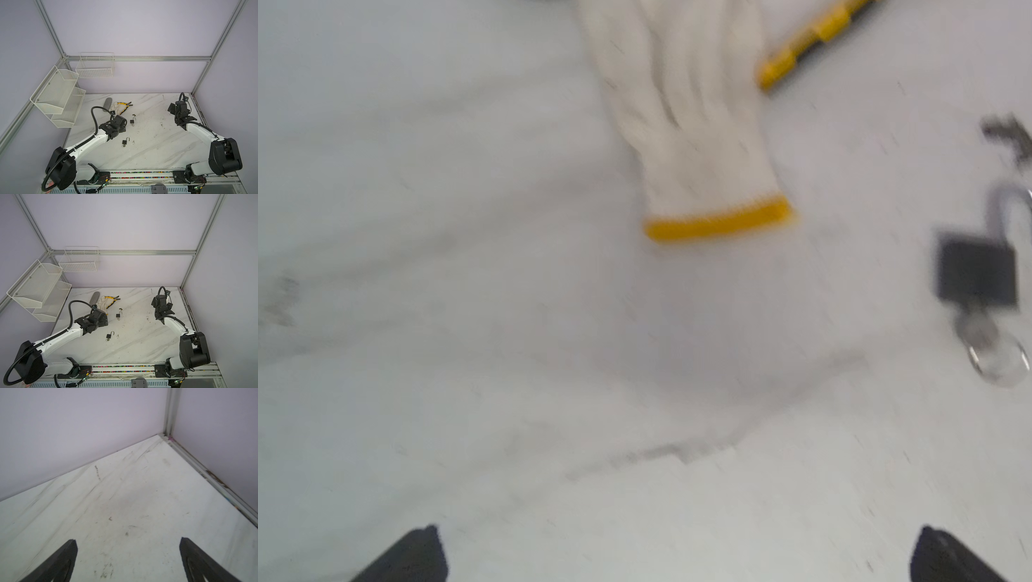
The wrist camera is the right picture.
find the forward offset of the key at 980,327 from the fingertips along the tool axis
approx. 12.5 cm
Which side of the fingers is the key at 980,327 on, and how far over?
right by 14.0 cm
